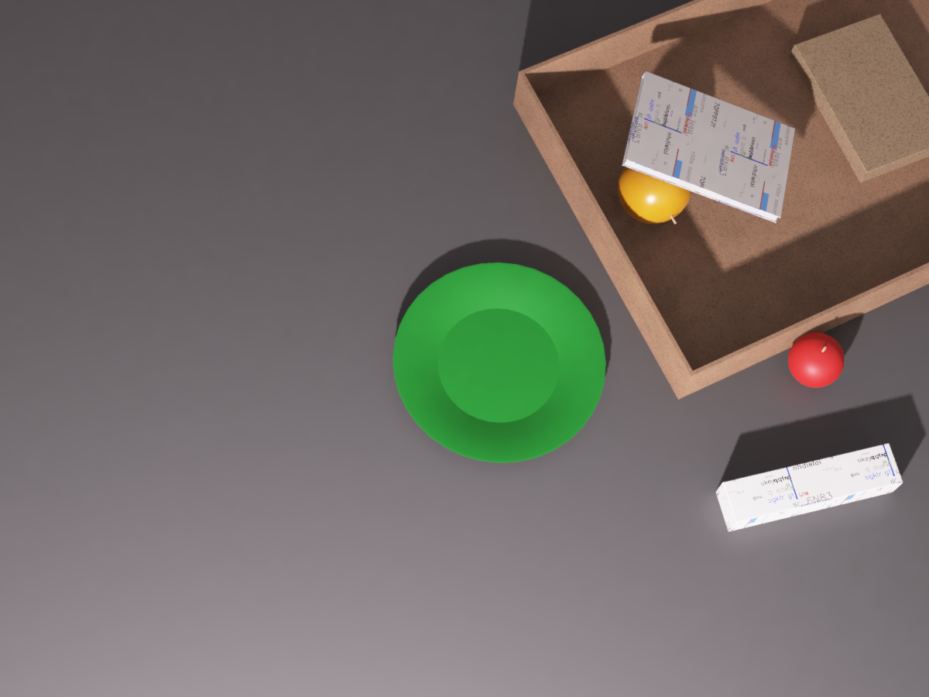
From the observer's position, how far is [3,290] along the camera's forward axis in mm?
1813

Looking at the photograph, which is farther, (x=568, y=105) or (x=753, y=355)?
(x=568, y=105)

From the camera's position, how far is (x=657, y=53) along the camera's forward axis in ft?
6.439

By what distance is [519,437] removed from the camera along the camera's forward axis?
177.6 centimetres

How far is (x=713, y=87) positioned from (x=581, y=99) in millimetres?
158

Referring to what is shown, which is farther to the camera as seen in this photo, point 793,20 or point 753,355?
point 793,20

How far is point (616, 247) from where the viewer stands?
179.6cm

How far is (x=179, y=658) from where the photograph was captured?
168.3 centimetres

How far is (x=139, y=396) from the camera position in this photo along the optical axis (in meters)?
1.779

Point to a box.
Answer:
[808,486]

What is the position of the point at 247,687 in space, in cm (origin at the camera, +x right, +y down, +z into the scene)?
(-21.9, 34.2, 167.7)

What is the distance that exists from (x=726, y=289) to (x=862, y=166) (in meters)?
0.217

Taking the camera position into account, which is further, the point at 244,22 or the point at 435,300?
the point at 244,22

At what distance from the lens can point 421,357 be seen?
1802 mm

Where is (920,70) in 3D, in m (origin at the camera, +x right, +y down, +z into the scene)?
(0.541, -0.331, 1.975)

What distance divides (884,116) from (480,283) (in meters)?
0.514

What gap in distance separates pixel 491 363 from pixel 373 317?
0.458ft

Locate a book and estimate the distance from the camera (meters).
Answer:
(709, 147), 1.831 meters

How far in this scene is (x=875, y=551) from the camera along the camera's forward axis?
5.791 feet
